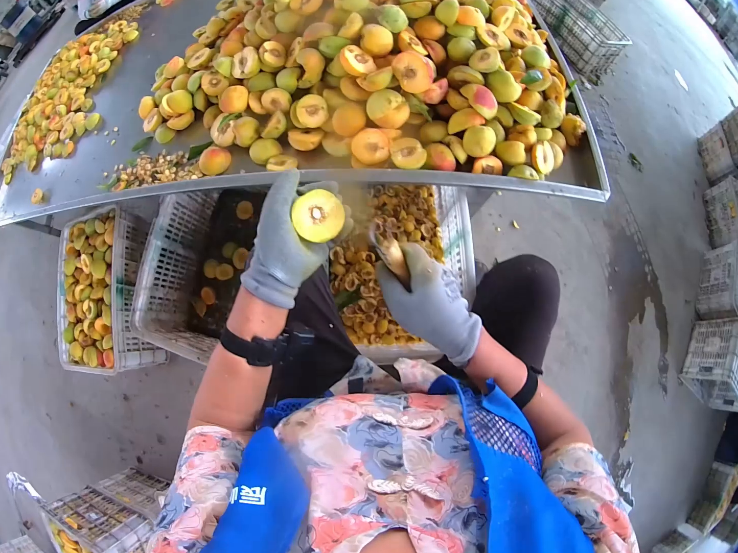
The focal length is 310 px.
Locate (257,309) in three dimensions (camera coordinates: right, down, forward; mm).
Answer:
(-122, 36, 327)

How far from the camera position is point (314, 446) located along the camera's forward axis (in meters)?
0.26

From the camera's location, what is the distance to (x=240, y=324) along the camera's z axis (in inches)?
12.84

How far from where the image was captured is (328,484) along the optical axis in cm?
20.9

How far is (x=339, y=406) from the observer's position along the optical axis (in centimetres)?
31.3

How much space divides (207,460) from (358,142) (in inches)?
19.24

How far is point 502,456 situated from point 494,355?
0.12 m

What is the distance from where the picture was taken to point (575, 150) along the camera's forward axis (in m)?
0.53

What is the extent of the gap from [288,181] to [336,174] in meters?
0.20

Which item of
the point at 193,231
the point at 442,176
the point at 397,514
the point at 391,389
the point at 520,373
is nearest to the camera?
the point at 397,514

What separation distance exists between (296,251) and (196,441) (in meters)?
0.24

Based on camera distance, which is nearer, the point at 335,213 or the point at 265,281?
the point at 265,281

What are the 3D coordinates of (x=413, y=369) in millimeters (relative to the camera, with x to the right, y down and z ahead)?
(68, 137, 447)

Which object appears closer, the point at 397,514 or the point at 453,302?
the point at 397,514

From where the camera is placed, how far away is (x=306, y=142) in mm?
512

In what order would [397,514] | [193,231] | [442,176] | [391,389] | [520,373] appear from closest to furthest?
[397,514] → [520,373] → [391,389] → [442,176] → [193,231]

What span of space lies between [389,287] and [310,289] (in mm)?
158

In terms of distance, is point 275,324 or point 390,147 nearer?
point 275,324

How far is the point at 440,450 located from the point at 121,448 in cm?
139.3

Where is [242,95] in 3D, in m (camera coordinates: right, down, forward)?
(-0.241, -0.355, 0.500)

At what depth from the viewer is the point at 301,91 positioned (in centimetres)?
52.9

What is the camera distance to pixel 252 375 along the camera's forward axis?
332 millimetres

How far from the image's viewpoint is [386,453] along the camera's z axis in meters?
0.24
